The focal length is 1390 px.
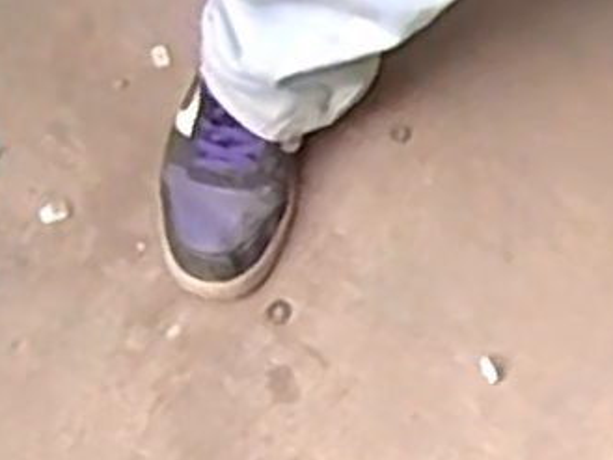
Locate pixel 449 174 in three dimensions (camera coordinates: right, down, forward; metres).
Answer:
(0.116, -0.045, 1.112)

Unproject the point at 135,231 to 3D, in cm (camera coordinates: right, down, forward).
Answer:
(-13.7, 0.1, 111.6)

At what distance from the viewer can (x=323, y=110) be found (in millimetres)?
1044

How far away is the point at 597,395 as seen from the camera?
3.365ft

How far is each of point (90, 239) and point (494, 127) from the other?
338 mm

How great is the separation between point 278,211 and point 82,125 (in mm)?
211

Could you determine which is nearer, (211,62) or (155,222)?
(211,62)

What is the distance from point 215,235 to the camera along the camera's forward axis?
1.038 metres

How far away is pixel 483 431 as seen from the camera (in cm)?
101.9

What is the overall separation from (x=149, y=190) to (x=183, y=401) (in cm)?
18.5

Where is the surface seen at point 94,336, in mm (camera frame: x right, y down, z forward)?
(-163, 82, 1077)

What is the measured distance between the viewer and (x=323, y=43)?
3.081ft

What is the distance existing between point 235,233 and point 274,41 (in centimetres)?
16.6

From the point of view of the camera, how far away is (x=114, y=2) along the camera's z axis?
1.225m

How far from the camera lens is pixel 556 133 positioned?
3.675 ft

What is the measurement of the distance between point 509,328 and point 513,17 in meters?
0.268

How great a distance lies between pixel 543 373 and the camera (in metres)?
1.038

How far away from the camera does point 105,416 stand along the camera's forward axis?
3.431 feet

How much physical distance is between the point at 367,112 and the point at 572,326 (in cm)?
23.6

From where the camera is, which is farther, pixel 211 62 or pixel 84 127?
pixel 84 127
